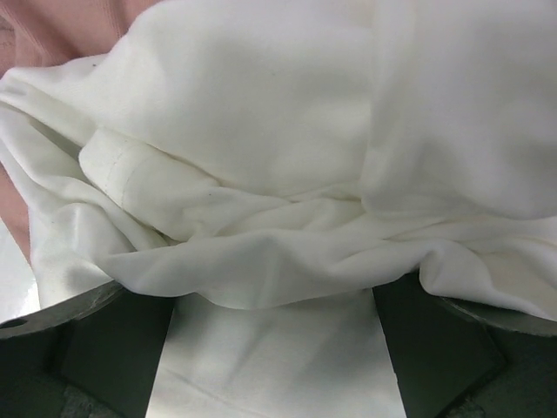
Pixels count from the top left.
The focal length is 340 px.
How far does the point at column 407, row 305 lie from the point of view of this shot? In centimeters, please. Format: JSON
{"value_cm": 10.4}
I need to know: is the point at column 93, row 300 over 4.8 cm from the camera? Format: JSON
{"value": true}
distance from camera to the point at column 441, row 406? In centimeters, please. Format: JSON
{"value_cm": 8.6}
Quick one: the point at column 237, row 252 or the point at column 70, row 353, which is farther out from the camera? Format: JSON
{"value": "point at column 237, row 252"}
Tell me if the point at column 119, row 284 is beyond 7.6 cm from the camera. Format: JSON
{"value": true}
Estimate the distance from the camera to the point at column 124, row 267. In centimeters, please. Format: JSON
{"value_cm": 10.4}
